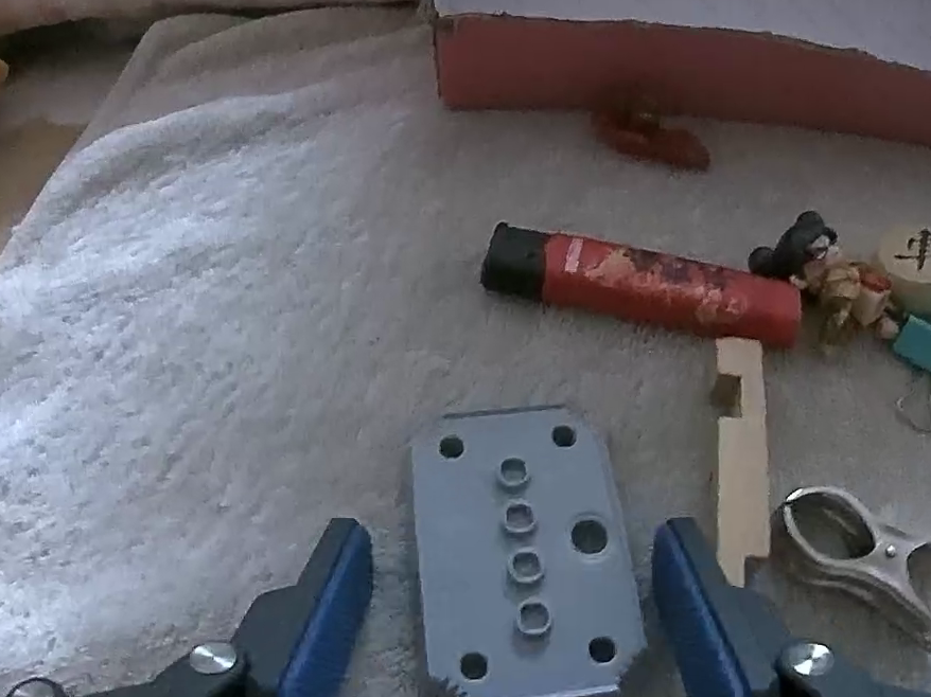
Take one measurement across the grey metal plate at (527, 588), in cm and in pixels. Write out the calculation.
Real size ≈ 4.0 cm
Opposite edges: (419, 575), (630, 557)
Size in pixels = √((630 - 419)² + (575 - 557)²) = 212 px
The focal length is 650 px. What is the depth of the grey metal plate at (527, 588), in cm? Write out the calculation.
Depth = focal length · real size / size in pixels = 650 · 4.0 / 212 = 12.3 cm
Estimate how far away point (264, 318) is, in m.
0.16
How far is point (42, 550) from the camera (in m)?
0.12
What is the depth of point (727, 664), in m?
0.08
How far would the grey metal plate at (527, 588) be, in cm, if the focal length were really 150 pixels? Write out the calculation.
Depth = focal length · real size / size in pixels = 150 · 4.0 / 212 = 2.8 cm
